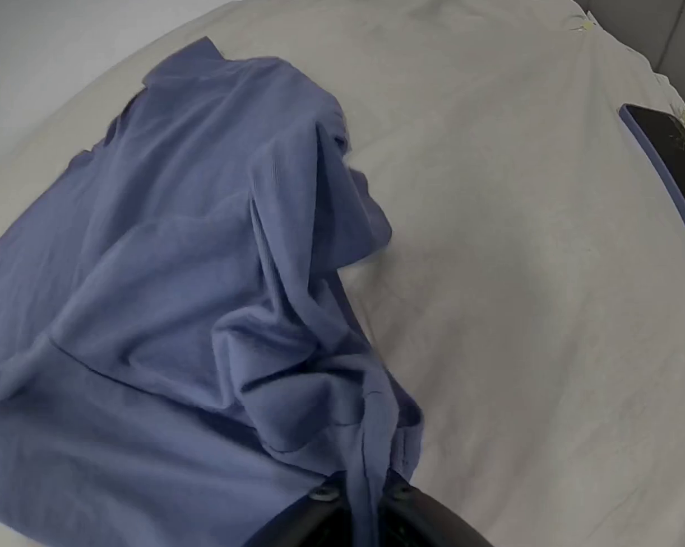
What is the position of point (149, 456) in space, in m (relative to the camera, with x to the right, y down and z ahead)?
(-0.099, 0.084, 0.121)

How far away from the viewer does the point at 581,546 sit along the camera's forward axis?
0.229 feet

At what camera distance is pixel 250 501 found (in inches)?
4.24

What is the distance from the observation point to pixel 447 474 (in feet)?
0.324

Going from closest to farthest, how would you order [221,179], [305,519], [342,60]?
[305,519] → [221,179] → [342,60]

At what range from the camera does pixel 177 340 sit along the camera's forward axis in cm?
14.1

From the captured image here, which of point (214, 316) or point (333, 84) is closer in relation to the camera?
point (214, 316)

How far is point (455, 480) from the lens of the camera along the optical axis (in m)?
0.097

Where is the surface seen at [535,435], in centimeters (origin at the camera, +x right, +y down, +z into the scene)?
(7.6, 6.1, 9.8)

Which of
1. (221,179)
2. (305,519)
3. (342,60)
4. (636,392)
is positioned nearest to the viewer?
(305,519)

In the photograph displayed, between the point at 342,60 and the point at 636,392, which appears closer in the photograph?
the point at 636,392

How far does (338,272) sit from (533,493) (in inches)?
4.92

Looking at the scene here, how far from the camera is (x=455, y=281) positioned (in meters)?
0.131

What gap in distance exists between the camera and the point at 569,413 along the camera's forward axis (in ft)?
0.322

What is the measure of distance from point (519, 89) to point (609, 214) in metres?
0.115

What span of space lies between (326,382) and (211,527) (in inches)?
3.58

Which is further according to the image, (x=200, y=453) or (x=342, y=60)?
(x=342, y=60)

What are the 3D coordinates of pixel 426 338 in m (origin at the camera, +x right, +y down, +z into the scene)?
(0.034, 0.026, 0.123)

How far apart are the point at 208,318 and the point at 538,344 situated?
147 millimetres

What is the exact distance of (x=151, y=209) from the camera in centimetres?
18.5

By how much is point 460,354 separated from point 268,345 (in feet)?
0.254

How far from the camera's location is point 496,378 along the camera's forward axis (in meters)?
0.111

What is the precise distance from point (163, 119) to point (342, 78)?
0.148m
